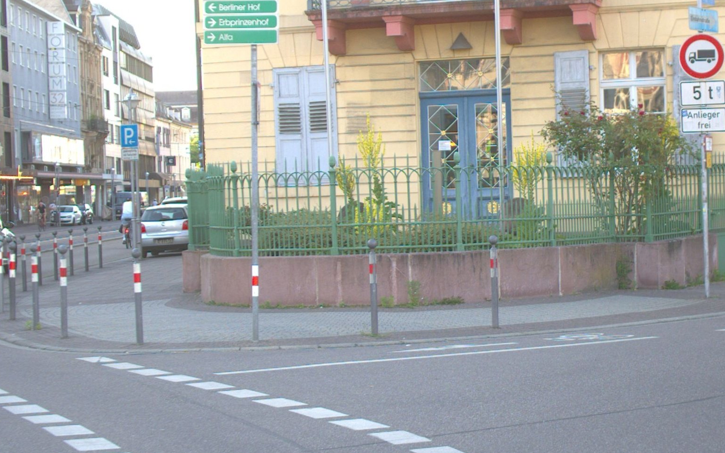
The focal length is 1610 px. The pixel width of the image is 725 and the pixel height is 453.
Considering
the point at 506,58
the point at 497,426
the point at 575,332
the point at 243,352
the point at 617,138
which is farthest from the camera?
the point at 506,58

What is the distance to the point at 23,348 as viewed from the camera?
1645 centimetres

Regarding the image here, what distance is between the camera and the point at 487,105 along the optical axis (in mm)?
26829

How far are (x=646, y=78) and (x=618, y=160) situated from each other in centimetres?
405

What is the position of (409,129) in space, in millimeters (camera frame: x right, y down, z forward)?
(800, -1616, 27024)

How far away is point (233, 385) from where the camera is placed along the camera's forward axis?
12.8 meters

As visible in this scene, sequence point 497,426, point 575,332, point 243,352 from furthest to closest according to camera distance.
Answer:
point 575,332 > point 243,352 > point 497,426

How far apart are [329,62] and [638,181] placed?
7.01 meters

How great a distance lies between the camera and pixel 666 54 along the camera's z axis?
102 feet

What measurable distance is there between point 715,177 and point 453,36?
17.6 ft

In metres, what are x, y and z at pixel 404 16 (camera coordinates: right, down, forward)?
(0.68, -3.39, 26.09)

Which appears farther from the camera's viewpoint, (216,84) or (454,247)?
(216,84)

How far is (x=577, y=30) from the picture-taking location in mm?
26085

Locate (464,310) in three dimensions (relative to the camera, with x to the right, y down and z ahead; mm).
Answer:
(1199, 982, 18923)

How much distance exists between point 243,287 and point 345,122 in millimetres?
4238

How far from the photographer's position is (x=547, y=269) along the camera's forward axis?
20478 mm

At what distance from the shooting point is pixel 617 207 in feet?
72.7

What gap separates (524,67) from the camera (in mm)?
26355

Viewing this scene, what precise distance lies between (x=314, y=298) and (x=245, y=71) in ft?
28.4

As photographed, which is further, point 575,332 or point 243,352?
point 575,332

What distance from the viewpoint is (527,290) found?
2026cm

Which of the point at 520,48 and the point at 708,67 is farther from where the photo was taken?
the point at 520,48

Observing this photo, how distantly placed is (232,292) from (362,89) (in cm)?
702
